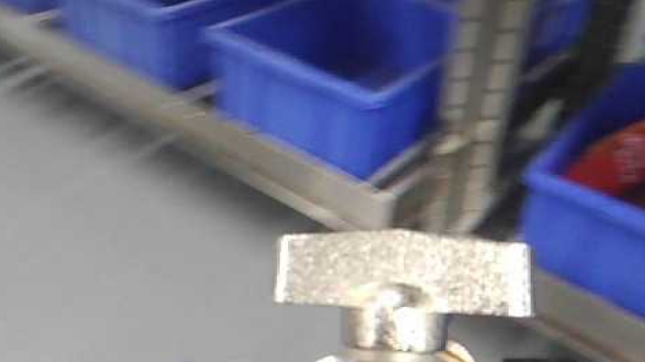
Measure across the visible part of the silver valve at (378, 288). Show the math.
Actual size ~ 4.0 cm
Endpoints: (276, 283), (531, 297)
Apparent size = sqrt((531 - 276)**2 + (297 - 283)**2) = 255 px
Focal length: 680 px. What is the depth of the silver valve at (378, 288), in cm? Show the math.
Distance from the camera = focal length * actual size / apparent size = 680 * 4.0 / 255 = 10.7 cm
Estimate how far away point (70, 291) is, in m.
1.357
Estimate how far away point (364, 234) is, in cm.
10.0
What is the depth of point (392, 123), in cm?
109.4
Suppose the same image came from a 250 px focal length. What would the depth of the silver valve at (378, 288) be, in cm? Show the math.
Distance from the camera = focal length * actual size / apparent size = 250 * 4.0 / 255 = 3.9 cm
